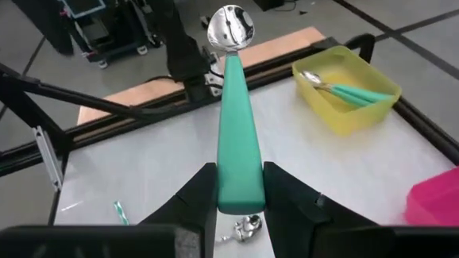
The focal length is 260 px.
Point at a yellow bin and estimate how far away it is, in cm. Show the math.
Position in the image: (341, 67)
Endpoints: (300, 59), (381, 119)
Apparent size = sqrt((381 - 300)^2 + (119 - 59)^2) = 101 px
True size: about 20.5 cm
Distance = focal length * true size / apparent size = 260 * 20.5 / 101 = 52.8 cm
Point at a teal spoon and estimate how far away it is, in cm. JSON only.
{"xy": [241, 201], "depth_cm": 9.2}
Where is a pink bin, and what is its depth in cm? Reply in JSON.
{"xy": [436, 198], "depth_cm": 37.7}
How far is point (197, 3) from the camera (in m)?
3.287
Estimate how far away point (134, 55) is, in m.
2.669
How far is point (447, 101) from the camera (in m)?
1.481
